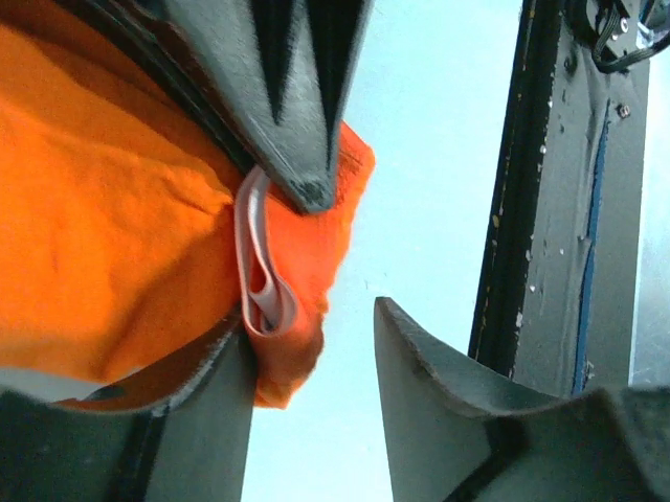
the spot at pixel (277, 261) distance from viewpoint: 14 cm
farther from viewpoint the spot at pixel (230, 77) vs the spot at pixel (250, 396): the spot at pixel (250, 396)
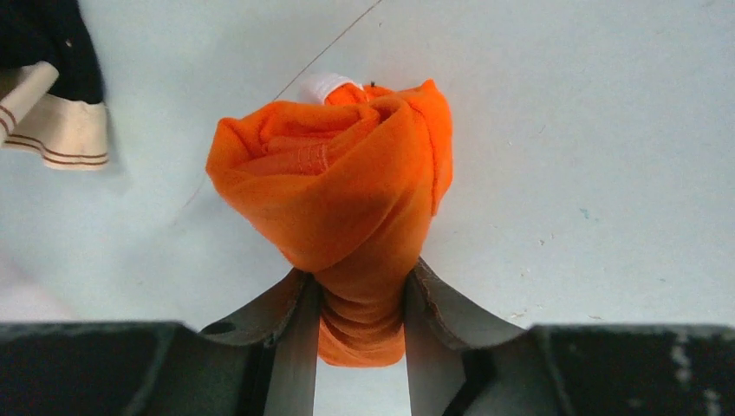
the spot at pixel (185, 264) distance from viewpoint: 25 cm
farther from viewpoint the spot at pixel (272, 24) vs the spot at pixel (55, 60): the spot at pixel (55, 60)
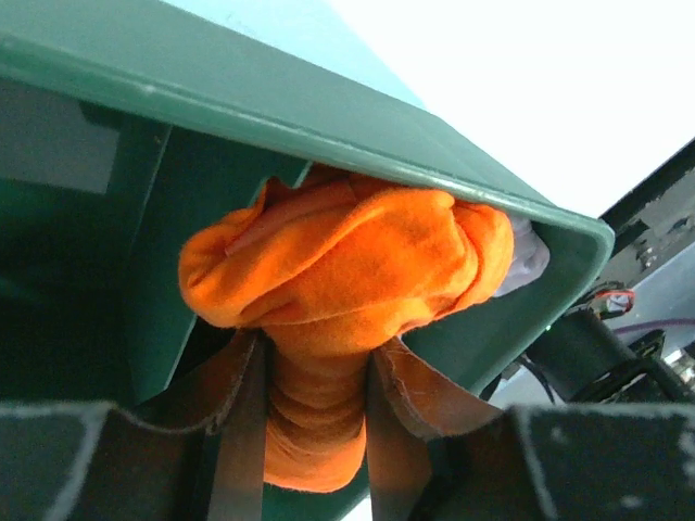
the spot at pixel (434, 265) distance from viewpoint: 10 cm
farther from viewpoint the spot at pixel (283, 312) vs the spot at pixel (71, 141): the spot at pixel (71, 141)
